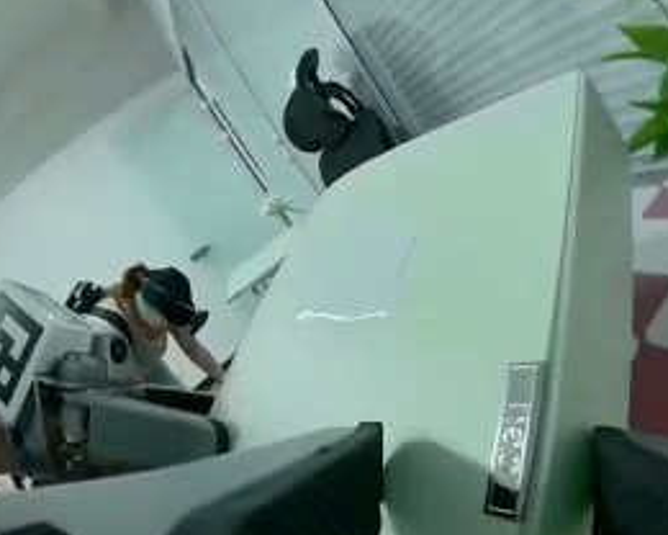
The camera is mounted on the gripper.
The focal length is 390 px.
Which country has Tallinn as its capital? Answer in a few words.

Estonia

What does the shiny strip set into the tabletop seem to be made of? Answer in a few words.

Metal, perhaps with plastic parts

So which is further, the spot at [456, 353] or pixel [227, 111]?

pixel [227, 111]

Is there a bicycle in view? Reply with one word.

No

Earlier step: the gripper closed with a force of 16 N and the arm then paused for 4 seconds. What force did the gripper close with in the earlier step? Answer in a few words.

16 N

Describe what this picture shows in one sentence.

A tilted view of an office-like room shows a large pale table with a white string-like item on it, a black chair beyond it, a person in dark headgear leaning over at the left, and dark gripper parts at the bottom.

